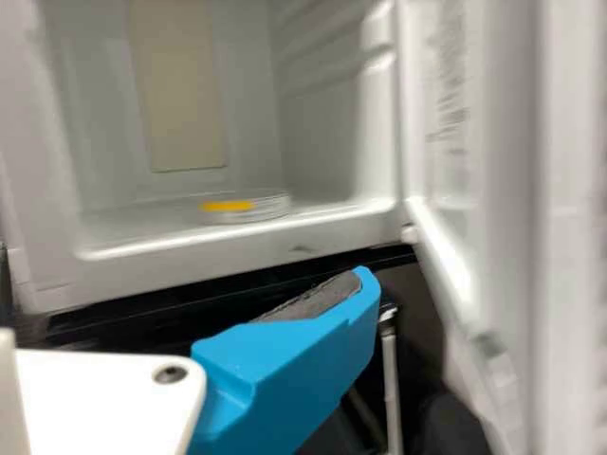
Operator: Give the depth of the spot at pixel x=391, y=38 relative to the camera. Measure in millimeters. Reply in plain English.
Robot: Its depth is about 357 millimetres.
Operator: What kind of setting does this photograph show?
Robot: It shows the pale interior of a small appliance or cabinet whose door stands open.
Operator: Depth to the incubator seen at x=189, y=267, please. Measure in millimeters. Reply in plain English.
Robot: Estimated at 318 millimetres.
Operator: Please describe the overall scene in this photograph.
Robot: A white compartment with an open door on the right holds a flat, round, pale object with a yellow-orange mark. In the foreground, a blue gripper finger with a grey pad extends beside a white part with a screw. The area beneath the compartment is dark.
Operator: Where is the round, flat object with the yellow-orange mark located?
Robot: On the floor of the white compartment
Operator: what depth is the point seen at x=246, y=207 at
Measure in millimeters. Reply in plain English.
Robot: About 347 millimetres from the camera.
